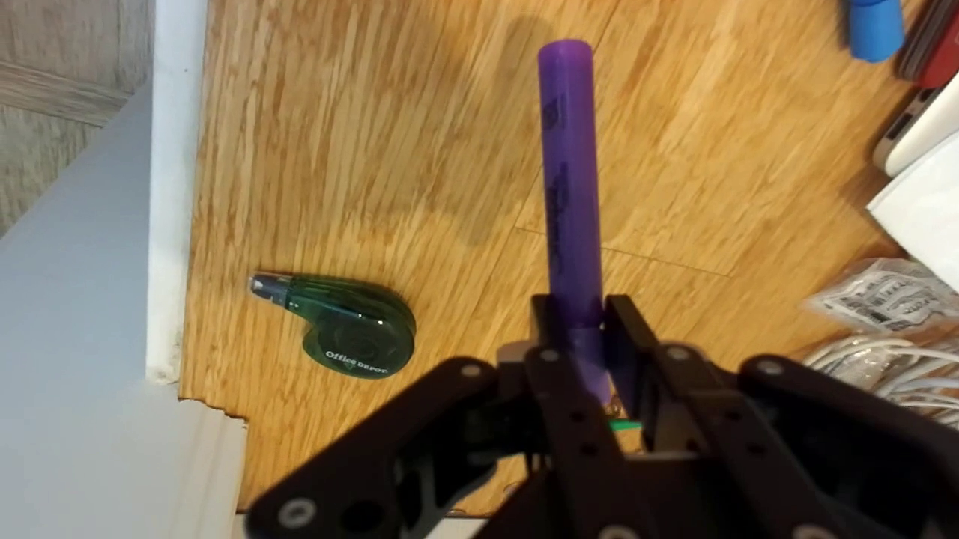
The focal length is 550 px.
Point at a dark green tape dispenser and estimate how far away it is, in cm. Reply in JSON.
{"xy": [351, 326], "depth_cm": 26.1}
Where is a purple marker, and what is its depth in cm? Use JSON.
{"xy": [572, 173], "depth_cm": 16.5}
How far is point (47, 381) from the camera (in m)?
0.285
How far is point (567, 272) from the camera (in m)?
0.161
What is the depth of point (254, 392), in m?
0.307
